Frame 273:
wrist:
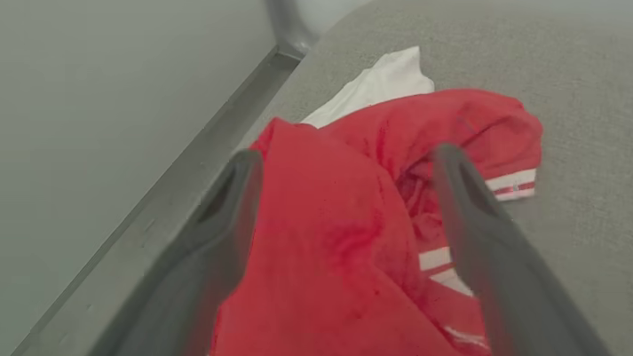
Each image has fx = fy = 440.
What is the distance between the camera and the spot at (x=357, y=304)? Approx. 0.178 m.
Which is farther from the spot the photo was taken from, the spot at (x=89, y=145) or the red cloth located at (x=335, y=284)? The spot at (x=89, y=145).
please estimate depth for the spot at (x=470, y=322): Approx. 0.186 m.
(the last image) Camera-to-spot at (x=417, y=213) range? Approx. 0.241 m.
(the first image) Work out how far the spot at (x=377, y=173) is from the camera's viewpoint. Approx. 0.212 m.
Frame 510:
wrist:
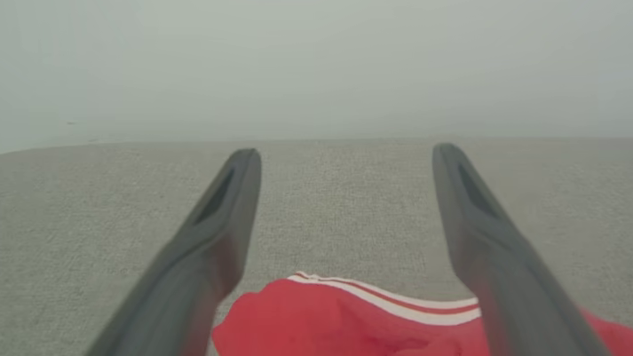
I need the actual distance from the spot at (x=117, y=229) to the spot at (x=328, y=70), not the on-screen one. Approx. 0.347 m.
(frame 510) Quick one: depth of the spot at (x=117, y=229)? Approx. 0.351 m.
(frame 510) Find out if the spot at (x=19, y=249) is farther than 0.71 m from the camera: No.
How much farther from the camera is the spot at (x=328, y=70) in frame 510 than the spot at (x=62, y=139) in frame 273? 0.099 m.
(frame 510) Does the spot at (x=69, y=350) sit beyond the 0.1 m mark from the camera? Yes.
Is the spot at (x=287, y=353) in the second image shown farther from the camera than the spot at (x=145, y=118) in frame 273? No.
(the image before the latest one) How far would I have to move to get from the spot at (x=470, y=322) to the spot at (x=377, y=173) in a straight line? Approx. 0.078 m.
